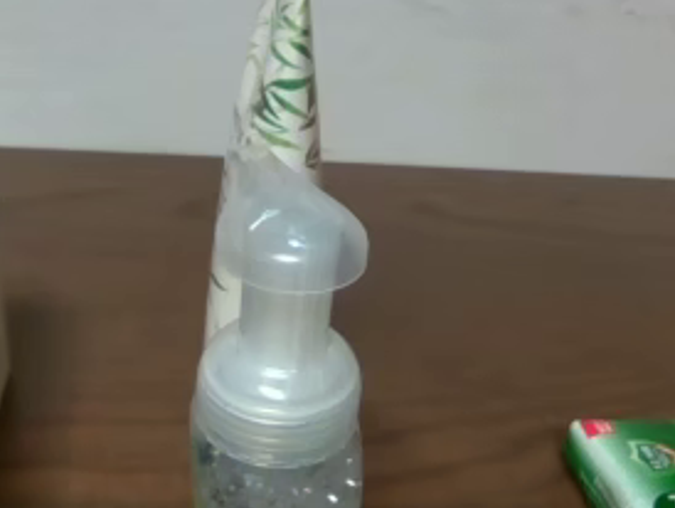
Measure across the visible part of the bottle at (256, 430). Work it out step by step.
Actual span ≈ 4.1 cm
Opposite edges: (192, 429), (357, 433)
Span in pixels = sqrt((357 - 192)^2 + (433 - 429)^2) = 165 px
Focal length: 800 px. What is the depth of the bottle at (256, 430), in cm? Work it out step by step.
Depth = focal length * actual span / span in pixels = 800 * 4.1 / 165 = 19.9 cm
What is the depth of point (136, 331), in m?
0.42
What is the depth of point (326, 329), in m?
0.19
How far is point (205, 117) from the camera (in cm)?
59.7
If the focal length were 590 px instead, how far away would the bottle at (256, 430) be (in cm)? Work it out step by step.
Depth = focal length * actual span / span in pixels = 590 * 4.1 / 165 = 14.7 cm
